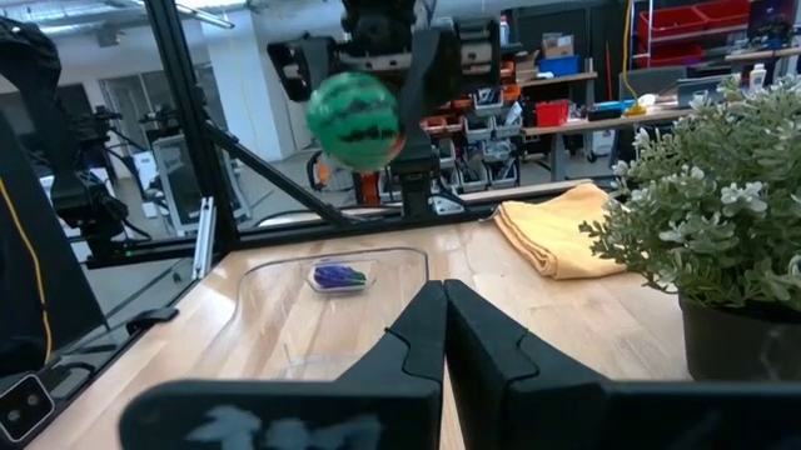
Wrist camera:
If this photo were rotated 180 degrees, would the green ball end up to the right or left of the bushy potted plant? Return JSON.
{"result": "right"}

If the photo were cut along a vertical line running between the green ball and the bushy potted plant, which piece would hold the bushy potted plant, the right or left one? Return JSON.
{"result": "right"}

